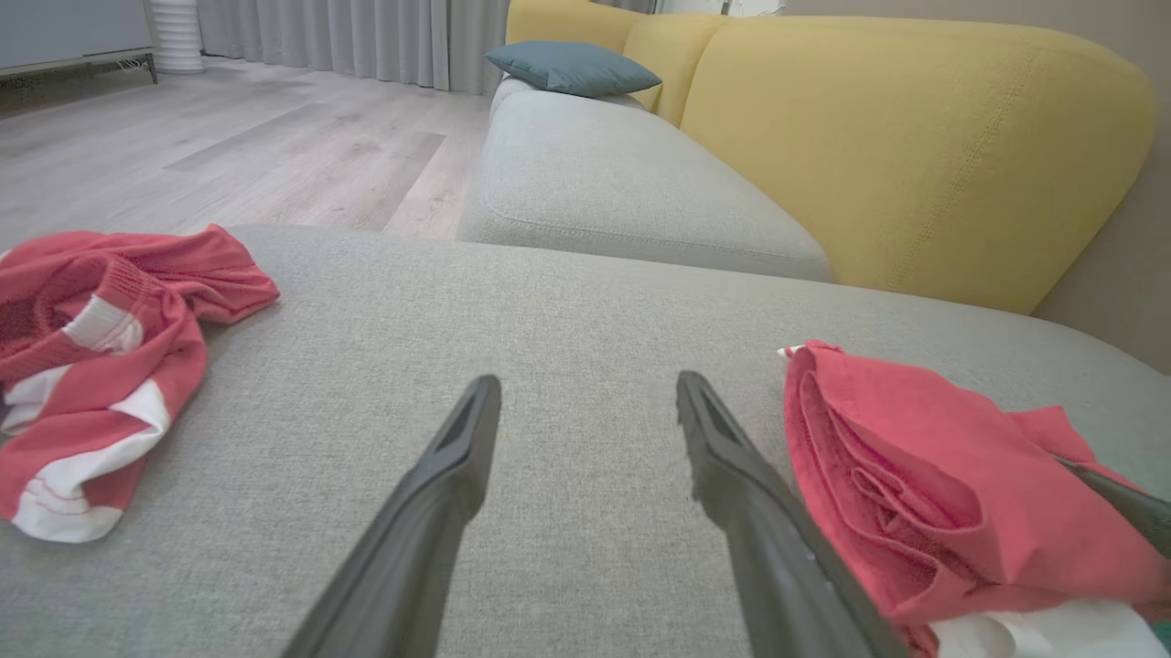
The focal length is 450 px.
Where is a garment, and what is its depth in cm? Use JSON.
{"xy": [914, 475], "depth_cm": 17.6}
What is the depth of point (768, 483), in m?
0.073
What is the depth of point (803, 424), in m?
0.213
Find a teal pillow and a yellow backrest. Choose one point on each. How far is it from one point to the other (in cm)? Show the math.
Teal pillow: at (567, 66), depth ≈ 147.9 cm
Yellow backrest: at (914, 137), depth ≈ 60.4 cm
Difference in the image plane ≈ 83.2 cm
Depth difference = 147.9 - 60.4 = 87.5 cm
Total distance = sqrt(difference in the image plane^2 + depth difference^2) = sqrt(83.2^2 + 87.5^2) = 120.7 cm
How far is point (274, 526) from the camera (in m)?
0.168
